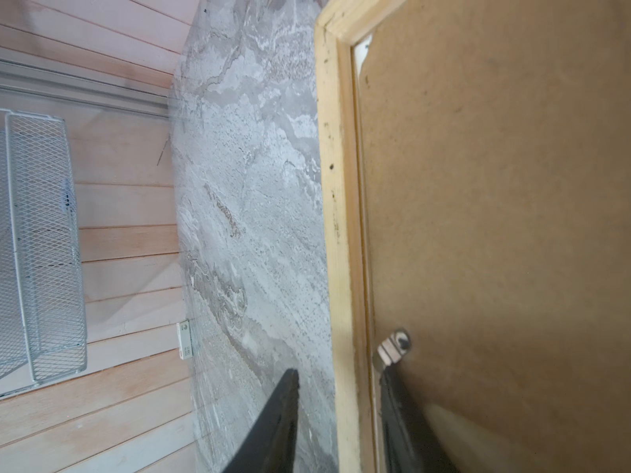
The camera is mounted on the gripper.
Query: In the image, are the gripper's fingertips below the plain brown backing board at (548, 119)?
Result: Yes.
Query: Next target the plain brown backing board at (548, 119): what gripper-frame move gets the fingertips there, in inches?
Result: Right: 2 in, up: 3 in and forward: 0 in.
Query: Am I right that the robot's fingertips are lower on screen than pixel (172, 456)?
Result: No.
